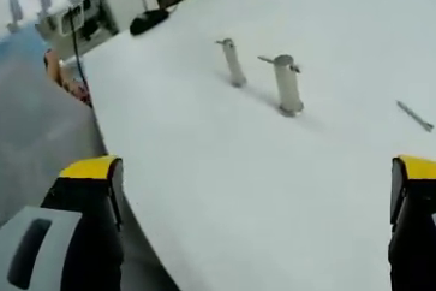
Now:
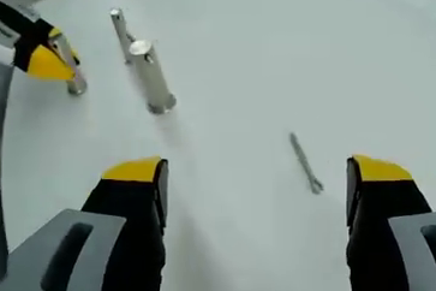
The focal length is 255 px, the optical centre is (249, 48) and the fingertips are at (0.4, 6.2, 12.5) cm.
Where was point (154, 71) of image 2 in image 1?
[292, 78]
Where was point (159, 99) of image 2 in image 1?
[293, 103]
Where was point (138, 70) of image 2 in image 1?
[278, 79]
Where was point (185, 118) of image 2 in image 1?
[316, 114]
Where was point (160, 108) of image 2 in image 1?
[293, 112]
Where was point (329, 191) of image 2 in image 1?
out of view
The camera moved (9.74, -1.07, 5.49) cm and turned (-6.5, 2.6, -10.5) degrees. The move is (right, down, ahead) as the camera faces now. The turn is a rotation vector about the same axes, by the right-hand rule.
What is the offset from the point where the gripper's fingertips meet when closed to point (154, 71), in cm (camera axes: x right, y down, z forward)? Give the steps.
Match in image 1: (292, 78)
Lens distortion: small
With the camera's turn undone = (292, 78) rotated by (6.5, -2.6, 10.5) degrees = (276, 55)
Parallax in x = 276 - 154 = 122 px
Pixels from centre = 276 - 249 = 27 px
Depth = (focal length * move right - pixels from centre * move ahead) / parallax = (255 * 9.74 - 27 * 5.49) / 122 = (2483.7 - 148.23) / 122 = 2335.47 / 122 = 19.1 cm
Right of the camera ≈ -7.5 cm
Down from the camera ≈ 1.8 cm
Offset = (right, down, depth) - fingertips = (-7.5, 1.8, 19.1) - (0.4, 6.2, 12.5) = (-7.9, -4.4, 6.6) cm
Between the fingers? no
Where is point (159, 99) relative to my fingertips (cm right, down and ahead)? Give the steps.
Match in image 1: (293, 103)
Lens distortion: small
With the camera's turn undone = (293, 103) rotated by (6.5, -2.6, 10.5) degrees = (273, 79)
Parallax in x = 273 - 159 = 114 px
Pixels from centre = 273 - 249 = 24 px
Depth = (focal length * move right - pixels from centre * move ahead) / parallax = (255 * 9.74 - 24 * 5.49) / 114 = (2483.7 - 131.76) / 114 = 2351.94 / 114 = 20.6 cm
Right of the camera ≈ -7.8 cm
Down from the camera ≈ 4.4 cm
Offset = (right, down, depth) - fingertips = (-7.8, 4.4, 20.6) - (0.4, 6.2, 12.5) = (-8.2, -1.8, 8.1) cm
Between the fingers? no
